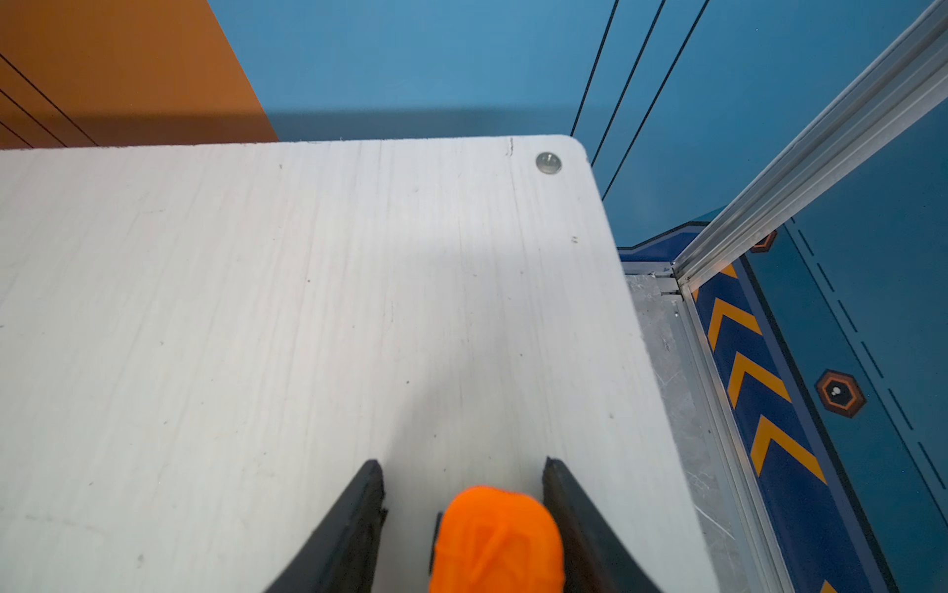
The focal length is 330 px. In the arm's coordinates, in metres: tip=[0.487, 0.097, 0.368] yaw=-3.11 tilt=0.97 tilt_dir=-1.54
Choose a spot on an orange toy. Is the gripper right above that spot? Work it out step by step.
Orange toy: pixel (495, 539)
Going straight down, the gripper lands at: (459, 477)
Gap right in the picture: about 0.008 m
Gap up in the picture: about -0.011 m
Picture right, in the arm's axes = (cos(yaw), sin(yaw)) = (cos(-3.11), sin(-3.11)) = (-1.000, -0.032)
Picture up, in the arm's axes = (-sin(yaw), cos(yaw)) = (0.032, -1.000)
Move = gap right * picture right + gap up * picture up = 0.008 * (-1.000, -0.032) + (-0.011) * (0.032, -1.000) = (-0.008, 0.011) m
New position = tip + move = (0.487, 0.097) + (-0.008, 0.011) = (0.479, 0.108) m
Length of the move = sqrt((-0.008)^2 + 0.011^2) = 0.014 m
Lined up (within 0.02 m)? 0.014 < 0.02, so yes
